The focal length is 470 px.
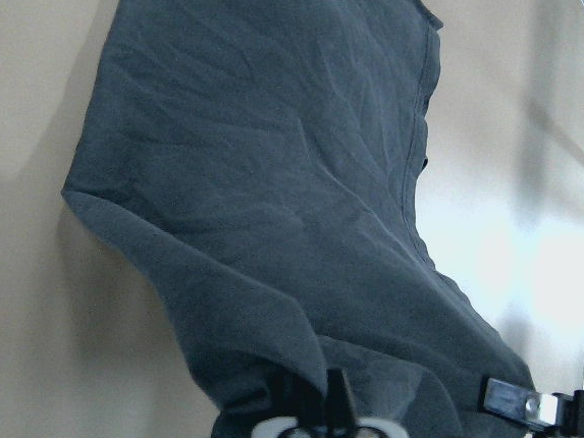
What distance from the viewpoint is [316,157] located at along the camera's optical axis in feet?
1.159

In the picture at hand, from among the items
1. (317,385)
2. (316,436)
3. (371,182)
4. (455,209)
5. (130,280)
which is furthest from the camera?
(455,209)

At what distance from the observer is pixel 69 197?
227 millimetres

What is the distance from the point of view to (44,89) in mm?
230

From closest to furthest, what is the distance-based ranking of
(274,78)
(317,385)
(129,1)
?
(317,385) → (129,1) → (274,78)

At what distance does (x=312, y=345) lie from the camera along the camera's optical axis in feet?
0.512

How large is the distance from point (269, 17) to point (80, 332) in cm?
25.0

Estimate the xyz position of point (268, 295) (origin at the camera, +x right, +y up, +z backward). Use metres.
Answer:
(-0.009, -0.028, -0.175)

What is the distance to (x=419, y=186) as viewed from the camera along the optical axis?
0.497 meters

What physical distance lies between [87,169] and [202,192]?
6.9cm

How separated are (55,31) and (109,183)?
0.267 ft

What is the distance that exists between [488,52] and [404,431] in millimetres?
659

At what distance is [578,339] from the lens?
2.882ft

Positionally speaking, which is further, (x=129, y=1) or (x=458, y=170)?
(x=458, y=170)

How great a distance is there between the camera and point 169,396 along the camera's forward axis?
262mm

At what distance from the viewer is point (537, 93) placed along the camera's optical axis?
0.798 meters

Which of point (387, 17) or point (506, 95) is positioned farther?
point (506, 95)

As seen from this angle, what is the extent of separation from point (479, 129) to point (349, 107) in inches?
12.09

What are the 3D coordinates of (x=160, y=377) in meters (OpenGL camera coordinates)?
(-0.072, -0.087, -0.259)

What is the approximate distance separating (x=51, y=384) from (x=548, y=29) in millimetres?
979

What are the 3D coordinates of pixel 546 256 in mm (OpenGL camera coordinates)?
(417, -61, -783)

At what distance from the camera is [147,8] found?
11.31 inches
